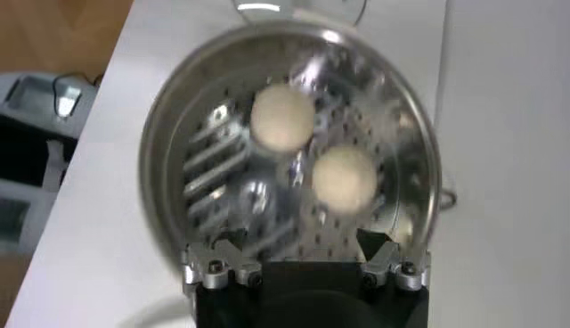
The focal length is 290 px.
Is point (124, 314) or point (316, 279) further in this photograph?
point (124, 314)

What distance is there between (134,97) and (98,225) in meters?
0.209

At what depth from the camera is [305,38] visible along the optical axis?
0.344 metres

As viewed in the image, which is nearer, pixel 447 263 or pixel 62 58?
pixel 447 263

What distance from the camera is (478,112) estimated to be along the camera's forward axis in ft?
1.880

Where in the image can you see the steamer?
(178, 151)

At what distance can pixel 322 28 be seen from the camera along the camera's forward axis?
13.42 inches

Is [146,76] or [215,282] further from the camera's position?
[146,76]

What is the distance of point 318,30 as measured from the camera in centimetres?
34.1

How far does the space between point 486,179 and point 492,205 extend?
49 millimetres

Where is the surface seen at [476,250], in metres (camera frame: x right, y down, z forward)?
(0.339, 0.153, 0.523)

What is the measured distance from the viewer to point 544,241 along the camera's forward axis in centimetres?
54.4

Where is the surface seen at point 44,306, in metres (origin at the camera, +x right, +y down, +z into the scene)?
(-0.342, 0.197, 0.406)

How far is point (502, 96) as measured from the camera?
1.911ft

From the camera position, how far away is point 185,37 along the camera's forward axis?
50.8cm

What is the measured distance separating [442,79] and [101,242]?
667 millimetres

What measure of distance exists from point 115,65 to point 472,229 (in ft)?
2.252

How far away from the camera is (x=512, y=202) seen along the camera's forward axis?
54.9 cm
